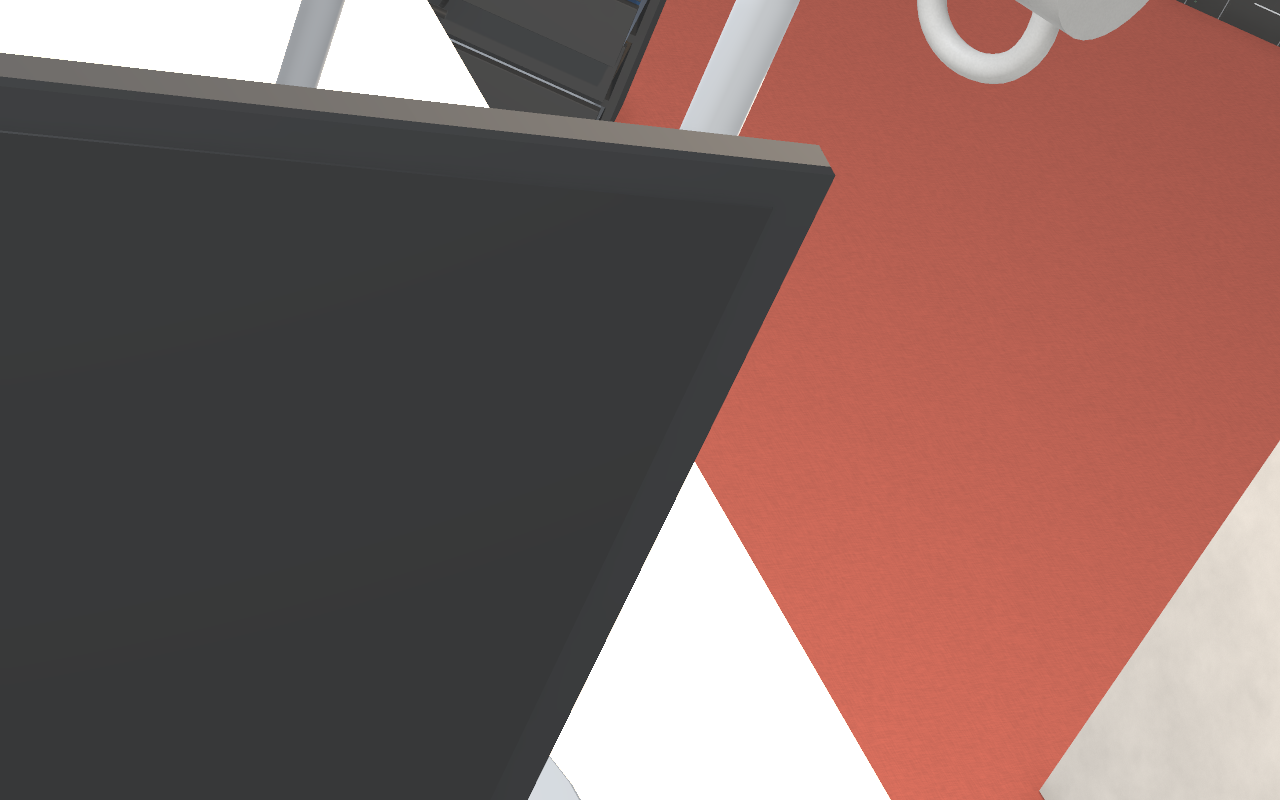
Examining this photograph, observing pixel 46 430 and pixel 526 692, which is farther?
pixel 526 692

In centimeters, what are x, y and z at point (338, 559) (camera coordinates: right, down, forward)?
(-5.5, 2.9, 45.4)

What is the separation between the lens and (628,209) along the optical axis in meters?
0.41

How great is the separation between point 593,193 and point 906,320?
2.54 m

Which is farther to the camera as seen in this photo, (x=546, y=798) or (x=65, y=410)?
(x=546, y=798)

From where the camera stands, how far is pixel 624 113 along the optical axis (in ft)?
10.01

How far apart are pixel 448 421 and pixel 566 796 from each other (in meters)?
0.49

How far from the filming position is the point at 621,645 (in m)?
1.00

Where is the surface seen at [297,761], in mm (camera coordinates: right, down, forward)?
(-68, 72, 492)

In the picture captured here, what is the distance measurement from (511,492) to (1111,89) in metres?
3.21

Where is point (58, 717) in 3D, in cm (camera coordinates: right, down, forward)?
(-10.8, 5.9, 46.2)

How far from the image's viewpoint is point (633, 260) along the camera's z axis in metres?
0.42

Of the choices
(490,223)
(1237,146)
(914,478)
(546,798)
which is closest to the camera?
(490,223)

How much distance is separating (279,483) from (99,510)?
0.03m

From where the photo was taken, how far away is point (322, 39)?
52.5 centimetres

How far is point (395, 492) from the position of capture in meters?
0.45

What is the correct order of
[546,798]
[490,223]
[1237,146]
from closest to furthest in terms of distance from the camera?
[490,223] → [546,798] → [1237,146]

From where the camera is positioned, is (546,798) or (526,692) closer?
(526,692)

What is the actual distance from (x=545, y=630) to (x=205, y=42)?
2.564ft

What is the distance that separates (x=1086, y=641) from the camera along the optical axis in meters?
2.59

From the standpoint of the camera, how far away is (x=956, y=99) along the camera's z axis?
3369 mm

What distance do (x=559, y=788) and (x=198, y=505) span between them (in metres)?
0.49

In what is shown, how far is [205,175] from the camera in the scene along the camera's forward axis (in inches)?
15.10
